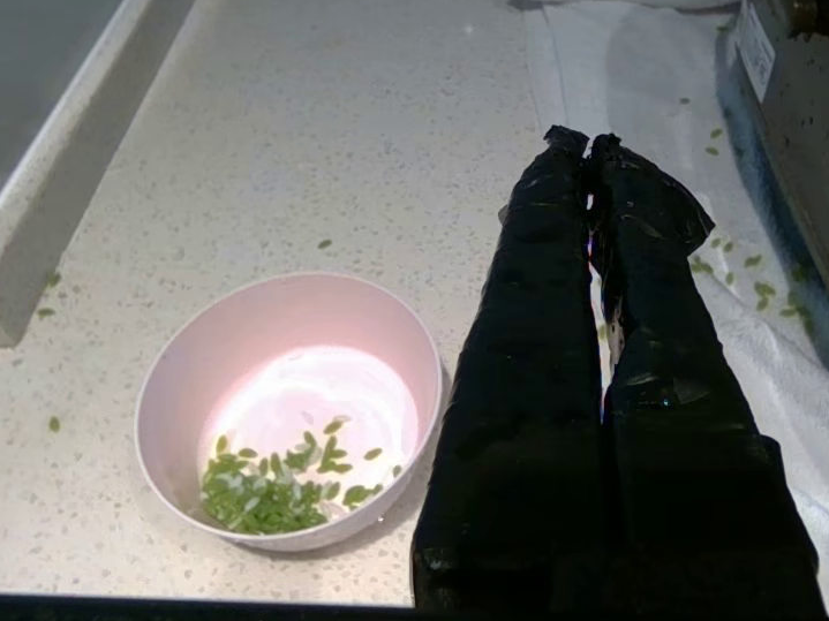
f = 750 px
The bowl — how wide is it in reality? Answer in a sentence.

I'd say 11.5 cm.

What's the distance to the bowl from the camera position? Answer in a sentence.

It's roughly 34.9 cm from the lens.

What's the distance to the white cloth at pixel <627, 57> from the camera position? Answer in a sentence.

Its depth is about 51.6 cm.

how far the white cloth at pixel <627, 57> from the bowl at pixel <304, 358>
Tell me briefly.

Roughly 30.2 cm.

